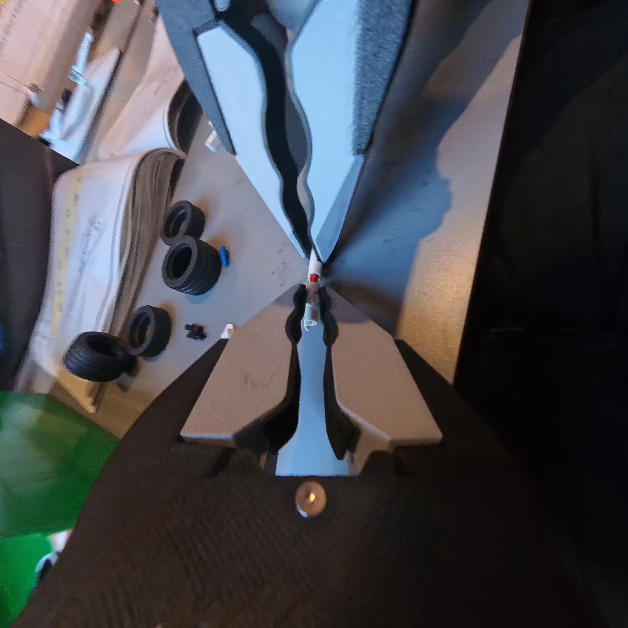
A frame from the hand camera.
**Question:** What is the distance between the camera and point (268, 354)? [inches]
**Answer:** Roughly 3.5 in from the viewpoint.

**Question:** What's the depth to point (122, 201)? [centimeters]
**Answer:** Maybe 24.1 cm.

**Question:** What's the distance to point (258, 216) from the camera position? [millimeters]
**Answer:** Roughly 202 mm.

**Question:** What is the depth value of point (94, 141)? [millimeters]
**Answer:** I'd say 433 mm.

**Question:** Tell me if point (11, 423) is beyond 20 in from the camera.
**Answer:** nope

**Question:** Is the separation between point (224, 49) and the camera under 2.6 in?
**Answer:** nope

